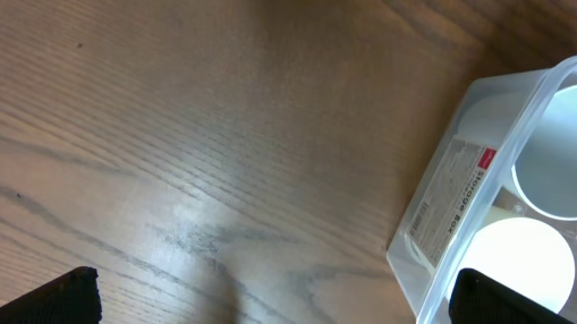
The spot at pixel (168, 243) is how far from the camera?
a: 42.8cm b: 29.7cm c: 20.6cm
b

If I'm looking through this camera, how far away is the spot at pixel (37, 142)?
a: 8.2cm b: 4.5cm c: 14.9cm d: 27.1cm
d

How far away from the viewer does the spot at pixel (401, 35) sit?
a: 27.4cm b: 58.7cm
a

